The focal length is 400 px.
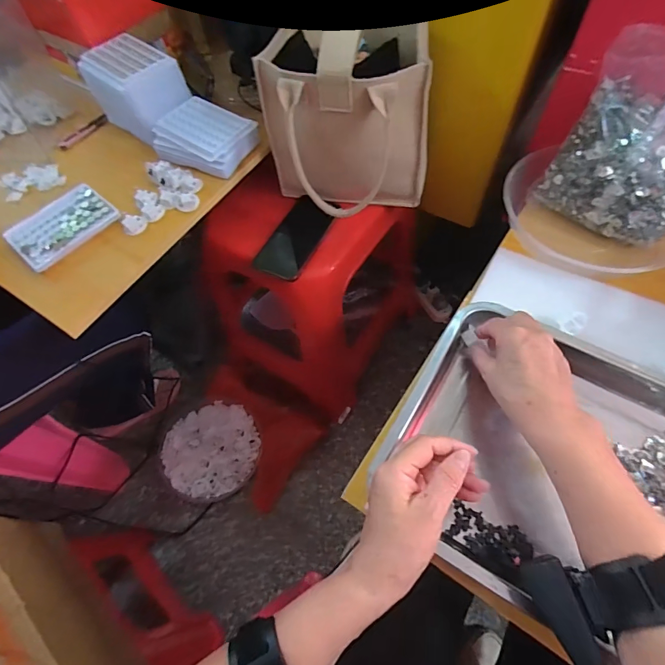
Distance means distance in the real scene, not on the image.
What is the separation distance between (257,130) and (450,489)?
611 millimetres

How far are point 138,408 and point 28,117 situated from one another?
0.665 metres

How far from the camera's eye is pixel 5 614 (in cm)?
47.8

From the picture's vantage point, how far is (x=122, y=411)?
920 mm

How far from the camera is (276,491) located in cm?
92.4

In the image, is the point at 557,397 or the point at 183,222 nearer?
the point at 557,397

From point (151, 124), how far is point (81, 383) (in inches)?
18.58

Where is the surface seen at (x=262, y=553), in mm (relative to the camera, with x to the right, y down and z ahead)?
(-155, 489, 886)

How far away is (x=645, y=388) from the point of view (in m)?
0.451

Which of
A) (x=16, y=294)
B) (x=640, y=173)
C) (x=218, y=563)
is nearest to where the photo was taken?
(x=640, y=173)

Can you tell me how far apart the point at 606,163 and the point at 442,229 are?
1.796 ft

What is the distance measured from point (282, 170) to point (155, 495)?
0.835 metres

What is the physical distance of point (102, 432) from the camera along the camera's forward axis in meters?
1.186

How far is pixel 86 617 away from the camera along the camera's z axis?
543 mm

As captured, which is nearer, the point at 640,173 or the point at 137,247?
the point at 640,173

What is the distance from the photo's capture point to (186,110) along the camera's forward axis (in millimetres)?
656

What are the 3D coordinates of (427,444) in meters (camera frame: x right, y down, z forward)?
(0.081, 0.095, 0.338)

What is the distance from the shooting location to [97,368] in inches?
28.68

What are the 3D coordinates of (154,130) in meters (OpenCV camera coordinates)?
(-0.290, -0.330, 0.653)

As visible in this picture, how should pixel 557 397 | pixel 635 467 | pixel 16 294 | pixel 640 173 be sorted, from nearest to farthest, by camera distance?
pixel 557 397 < pixel 635 467 < pixel 640 173 < pixel 16 294

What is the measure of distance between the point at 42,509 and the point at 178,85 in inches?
32.54

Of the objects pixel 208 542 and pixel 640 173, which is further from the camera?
pixel 208 542

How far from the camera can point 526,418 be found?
13.82 inches
